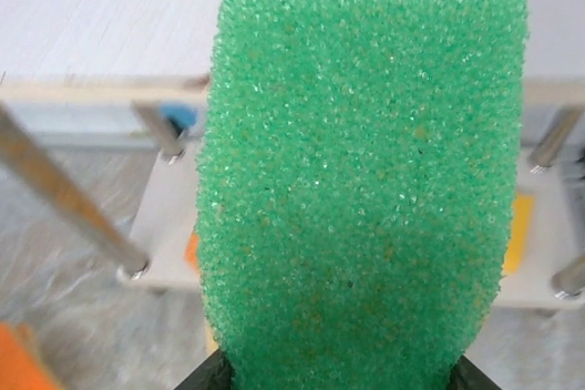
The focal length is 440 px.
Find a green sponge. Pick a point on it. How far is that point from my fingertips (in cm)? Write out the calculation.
Where the fingertips would meet: pixel (335, 368), depth ≈ 9.5 cm
Green sponge: pixel (358, 160), depth ≈ 8.2 cm
Ahead = object depth - fingertip depth = 8.2 - 9.5 = -1.3 cm
Right of the fingertips ≈ 0.4 cm
Down from the fingertips ≈ -4.4 cm
Straight-line distance = sqrt(ahead^2 + right^2 + down^2) = sqrt((-1.3)^2 + 0.4^2 + (-4.4)^2) = 4.6 cm
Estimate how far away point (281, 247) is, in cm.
8.4
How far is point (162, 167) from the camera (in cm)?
55.2
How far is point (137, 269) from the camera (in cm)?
47.1
